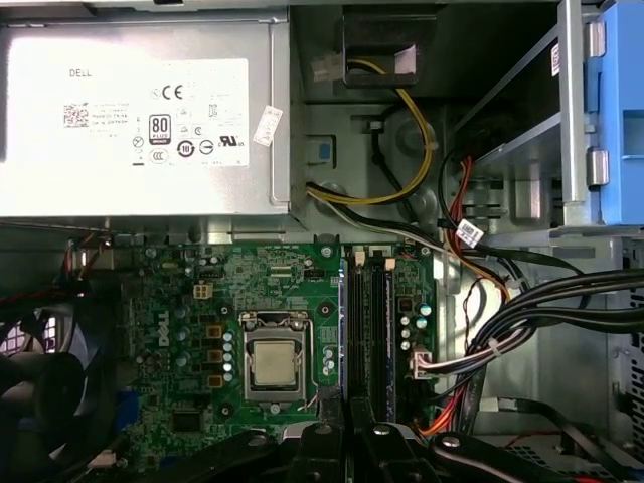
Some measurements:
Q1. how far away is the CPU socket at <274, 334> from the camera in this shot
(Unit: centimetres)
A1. 29.1 centimetres, roughly.

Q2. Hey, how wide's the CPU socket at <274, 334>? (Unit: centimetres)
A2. That'd be about 4.4 centimetres.

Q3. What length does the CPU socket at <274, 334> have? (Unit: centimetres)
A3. Around 6.6 centimetres long.

